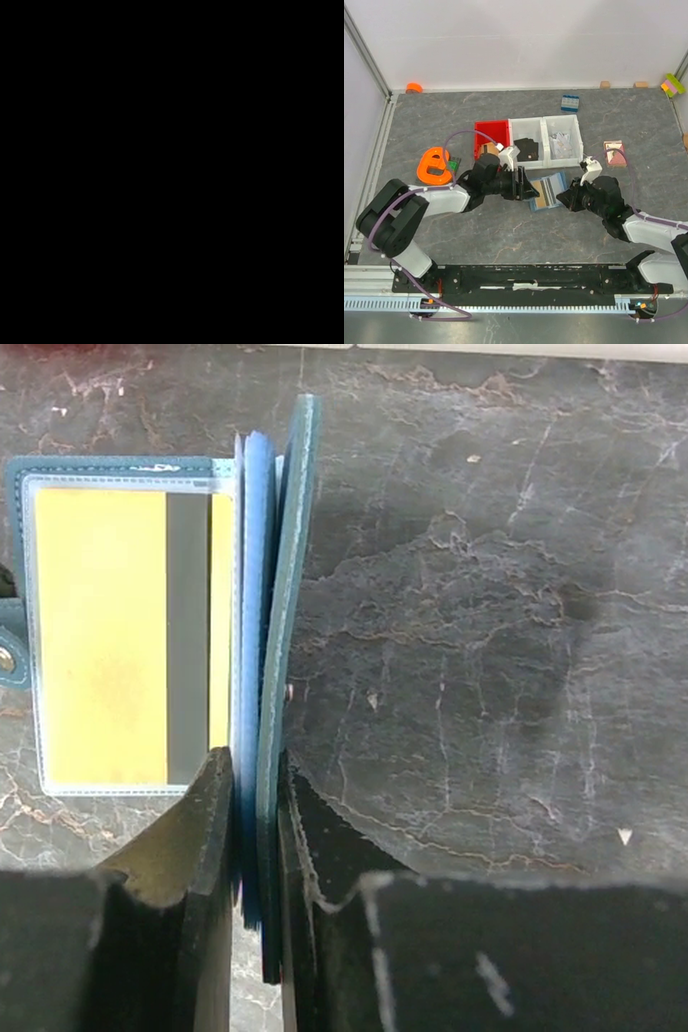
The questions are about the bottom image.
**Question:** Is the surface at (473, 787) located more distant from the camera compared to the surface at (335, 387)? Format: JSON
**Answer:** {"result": false}

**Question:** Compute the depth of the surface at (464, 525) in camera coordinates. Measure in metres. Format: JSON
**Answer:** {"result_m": 0.183}

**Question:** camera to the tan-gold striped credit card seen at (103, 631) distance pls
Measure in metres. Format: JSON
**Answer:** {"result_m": 0.164}

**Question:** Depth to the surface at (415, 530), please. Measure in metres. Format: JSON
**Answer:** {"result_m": 0.188}

